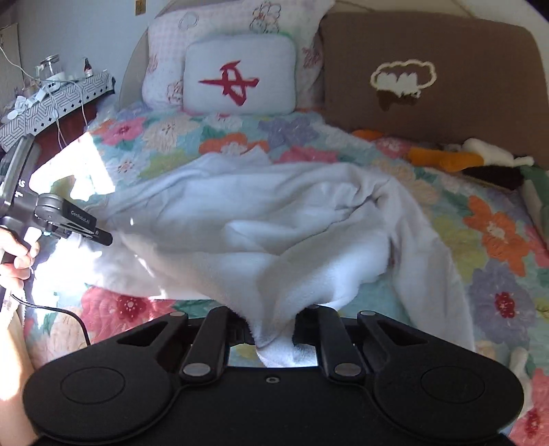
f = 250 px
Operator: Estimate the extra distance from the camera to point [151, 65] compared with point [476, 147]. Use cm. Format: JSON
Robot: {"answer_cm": 26.2}
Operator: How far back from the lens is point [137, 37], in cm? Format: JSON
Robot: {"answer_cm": 79.2}
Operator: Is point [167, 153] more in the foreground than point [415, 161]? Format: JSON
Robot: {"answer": false}
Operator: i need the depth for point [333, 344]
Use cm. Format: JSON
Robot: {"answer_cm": 7.0}
